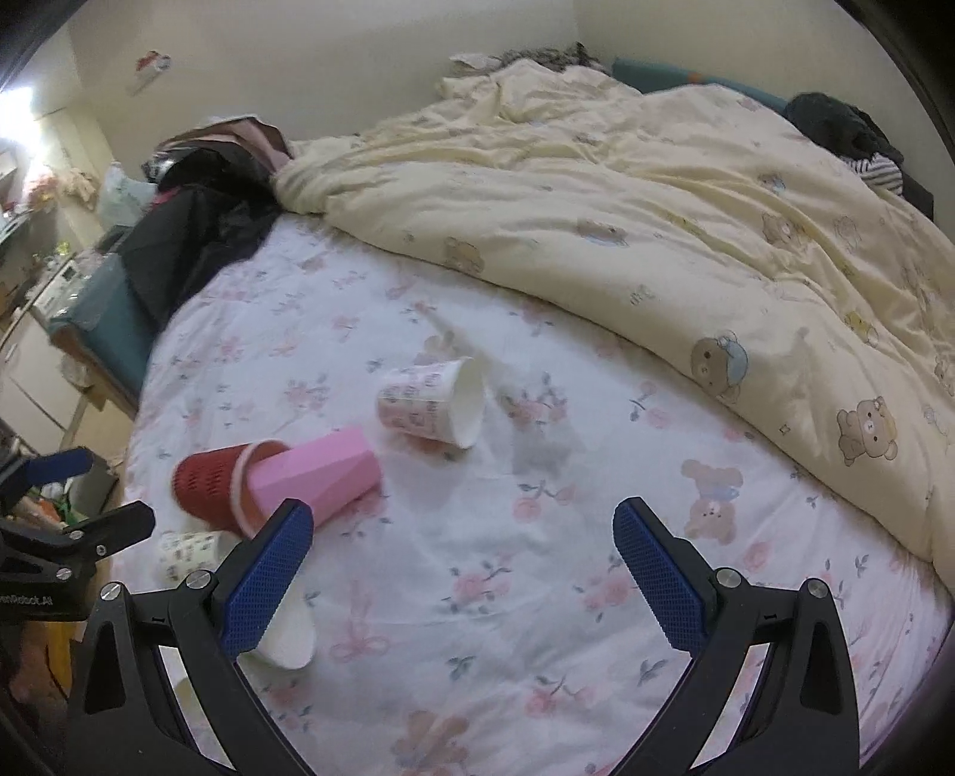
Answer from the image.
Input: How wide do my fingers need to spread to hold the white patterned cup at 436,400?
Output: 0.059 m.
Input: Okay, and how long is the white patterned cup at 436,400?
Output: 0.085 m.
Input: If you measured from the camera, would the sheet at 489,637 or the white patterned cup at 436,400 be closer?
Output: The sheet.
